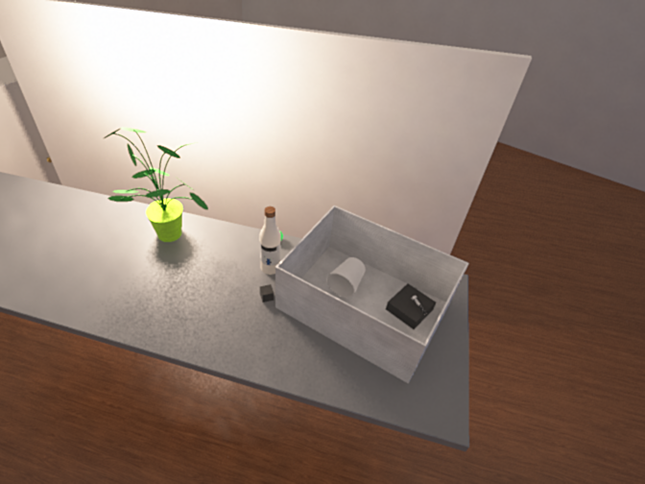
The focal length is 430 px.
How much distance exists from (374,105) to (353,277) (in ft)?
1.962

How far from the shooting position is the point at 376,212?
174.1cm

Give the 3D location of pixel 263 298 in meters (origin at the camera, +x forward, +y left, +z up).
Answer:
(1.206, 0.166, -0.158)

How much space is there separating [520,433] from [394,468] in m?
0.521

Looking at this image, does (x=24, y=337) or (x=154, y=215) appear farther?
(x=24, y=337)

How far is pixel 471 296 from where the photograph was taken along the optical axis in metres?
2.207

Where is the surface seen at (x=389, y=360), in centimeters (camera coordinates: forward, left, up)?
(107.2, -16.1, -28.9)

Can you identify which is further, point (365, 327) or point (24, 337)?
point (24, 337)

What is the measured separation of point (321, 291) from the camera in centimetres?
105.2

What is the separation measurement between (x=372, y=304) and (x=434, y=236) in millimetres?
626

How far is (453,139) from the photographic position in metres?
1.466

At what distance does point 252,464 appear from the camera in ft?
5.074

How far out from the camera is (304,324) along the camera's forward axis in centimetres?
118.1

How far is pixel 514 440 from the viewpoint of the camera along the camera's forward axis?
171.5 centimetres

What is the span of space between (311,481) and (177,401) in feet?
1.958

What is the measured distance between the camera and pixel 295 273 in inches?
48.28

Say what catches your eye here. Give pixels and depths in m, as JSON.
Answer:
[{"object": "box", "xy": [409, 306], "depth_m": 1.206}, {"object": "cup", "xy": [350, 273], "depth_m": 1.212}, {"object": "bottle", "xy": [270, 243], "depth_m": 1.205}]

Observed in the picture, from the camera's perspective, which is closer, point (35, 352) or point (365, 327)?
point (365, 327)
